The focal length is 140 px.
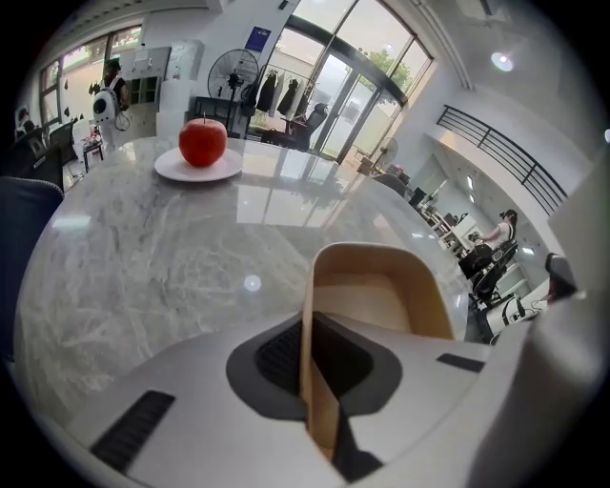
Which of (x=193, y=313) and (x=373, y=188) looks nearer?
(x=193, y=313)

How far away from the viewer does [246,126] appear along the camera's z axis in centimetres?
221.3

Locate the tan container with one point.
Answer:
(382, 286)

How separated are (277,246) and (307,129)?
8.178 feet

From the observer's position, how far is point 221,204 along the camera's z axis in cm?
16.9

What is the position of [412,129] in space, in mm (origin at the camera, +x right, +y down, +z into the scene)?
(3146, -3490, 3104)

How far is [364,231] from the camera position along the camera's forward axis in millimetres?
270

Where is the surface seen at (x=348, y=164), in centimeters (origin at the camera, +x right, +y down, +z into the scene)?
(107.4, -214.4, 352.4)

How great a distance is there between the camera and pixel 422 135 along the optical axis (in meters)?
3.33

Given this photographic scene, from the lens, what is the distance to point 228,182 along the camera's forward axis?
7.90 inches

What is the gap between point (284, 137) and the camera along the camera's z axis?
1.99 metres

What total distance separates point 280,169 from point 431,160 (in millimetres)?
7037

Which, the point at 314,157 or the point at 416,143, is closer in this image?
the point at 314,157

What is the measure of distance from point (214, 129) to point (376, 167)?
451.9cm

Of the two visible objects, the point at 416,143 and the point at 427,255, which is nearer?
the point at 427,255

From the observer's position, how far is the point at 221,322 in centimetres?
9.4

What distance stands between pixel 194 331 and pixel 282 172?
0.31 m

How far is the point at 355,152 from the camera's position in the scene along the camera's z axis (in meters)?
3.37
